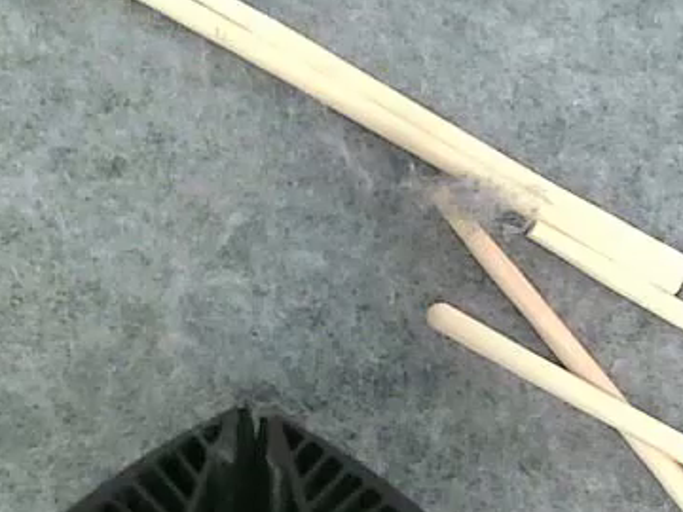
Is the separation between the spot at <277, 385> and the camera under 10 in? yes
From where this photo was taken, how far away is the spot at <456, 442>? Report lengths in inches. 7.0 in
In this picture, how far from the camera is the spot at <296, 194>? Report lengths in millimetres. 186 mm
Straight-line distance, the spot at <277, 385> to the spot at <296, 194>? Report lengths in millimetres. 43 mm
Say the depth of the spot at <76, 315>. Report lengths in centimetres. 16.4 cm
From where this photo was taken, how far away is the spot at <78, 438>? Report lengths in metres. 0.156 m
